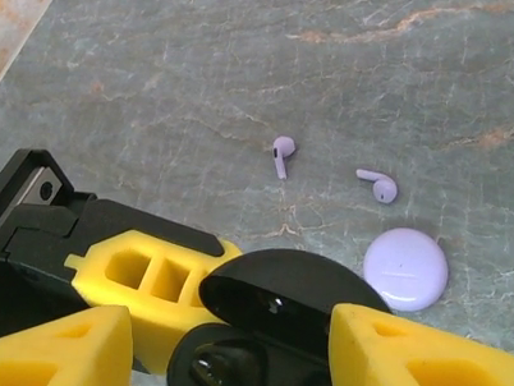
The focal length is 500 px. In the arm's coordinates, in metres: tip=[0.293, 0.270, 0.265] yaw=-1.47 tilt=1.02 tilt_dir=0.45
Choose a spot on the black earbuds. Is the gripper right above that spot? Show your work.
Black earbuds: at (221, 377)
Going straight down, the gripper lands at: (278, 336)
Error right in the picture ≈ -0.010 m
Error up in the picture ≈ -0.008 m
Picture right, in the arm's axes = (cos(yaw), sin(yaw)) = (cos(-1.47), sin(-1.47)) = (0.101, -0.995)
Picture up, in the arm's axes = (-sin(yaw), cos(yaw)) = (0.995, 0.101)
Move = error right × picture right + error up × picture up = -0.010 × (0.101, -0.995) + (-0.008) × (0.995, 0.101) = (-0.009, 0.009) m
Goal = tip + move = (0.293, 0.270) + (-0.009, 0.009) = (0.284, 0.279) m
Distance to move = √((-0.009)² + 0.009²) = 0.013 m
Lined up (within 0.02 m)? 0.013 < 0.02, so yes
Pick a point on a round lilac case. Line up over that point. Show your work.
Round lilac case: at (404, 267)
Going straight down, the gripper lands at: (278, 336)
Error right in the picture ≈ -0.007 m (measured in the arm's xy plane; from this camera angle, the point appears right of the landing spot)
Error up in the picture ≈ 0.055 m
Picture right, in the arm's axes = (cos(yaw), sin(yaw)) = (cos(-1.47), sin(-1.47)) = (0.101, -0.995)
Picture up, in the arm's axes = (-sin(yaw), cos(yaw)) = (0.995, 0.101)
Move = error right × picture right + error up × picture up = -0.007 × (0.101, -0.995) + 0.055 × (0.995, 0.101) = (0.054, 0.013) m
Goal = tip + move = (0.293, 0.270) + (0.054, 0.013) = (0.347, 0.283) m
Distance to move = √(0.054² + 0.013²) = 0.056 m
Already lined up (within 0.02 m)? 0.056 ≥ 0.02, so no
